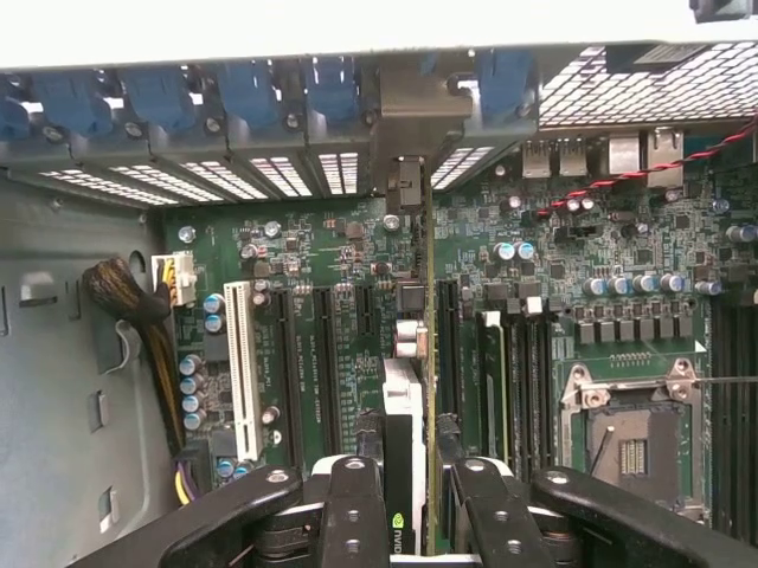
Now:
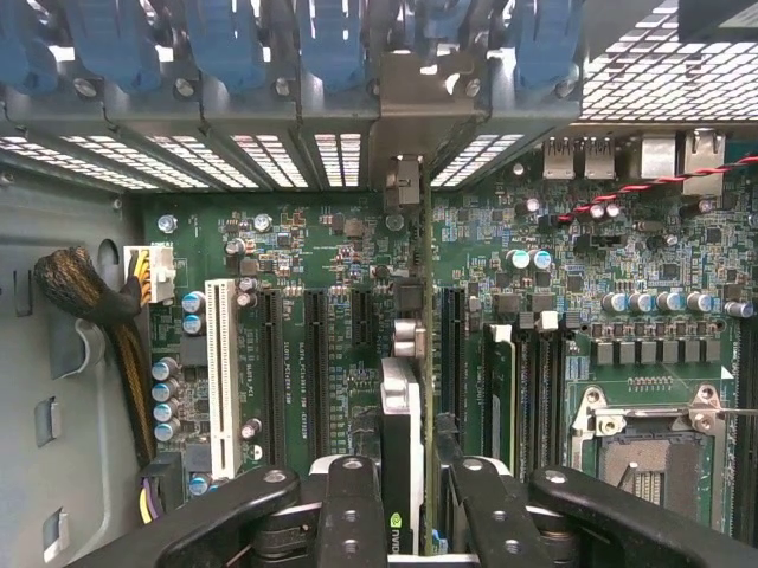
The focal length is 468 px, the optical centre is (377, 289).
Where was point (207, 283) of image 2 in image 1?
[226, 285]
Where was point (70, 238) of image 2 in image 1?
[106, 251]
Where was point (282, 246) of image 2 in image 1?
[291, 250]
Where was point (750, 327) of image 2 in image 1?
[718, 303]
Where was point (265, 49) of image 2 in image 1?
[278, 91]
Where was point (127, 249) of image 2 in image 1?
[154, 258]
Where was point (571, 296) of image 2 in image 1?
[554, 283]
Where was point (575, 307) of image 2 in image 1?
[558, 292]
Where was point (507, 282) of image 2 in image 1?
[495, 272]
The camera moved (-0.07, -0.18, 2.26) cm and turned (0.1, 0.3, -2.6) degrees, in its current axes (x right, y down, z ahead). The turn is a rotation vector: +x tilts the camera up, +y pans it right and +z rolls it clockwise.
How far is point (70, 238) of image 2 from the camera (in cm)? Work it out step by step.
Same point in image 1: (106, 251)
Lens distortion: small
With the camera's turn undone = (106, 251) rotated by (-0.1, -0.3, 2.6) degrees = (105, 239)
Parallax in x = 105 - 70 = 35 px
Pixels from centre = 105 - 377 = -272 px
Depth = (focal length * move right - pixels from centre * move ahead) / parallax = (468 * (-0.07) - (-272) * 2.26) / 35 = (-32.76 - (-614.72)) / 35 = 581.96 / 35 = 16.6 cm
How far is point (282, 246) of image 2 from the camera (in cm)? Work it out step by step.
Same point in image 1: (291, 250)
Lens distortion: small
With the camera's turn undone = (291, 250) rotated by (-0.1, -0.3, 2.6) degrees = (290, 247)
Parallax in x = 290 - 282 = 8 px, too small to triangulate
Estimated depth: about 20.8 cm
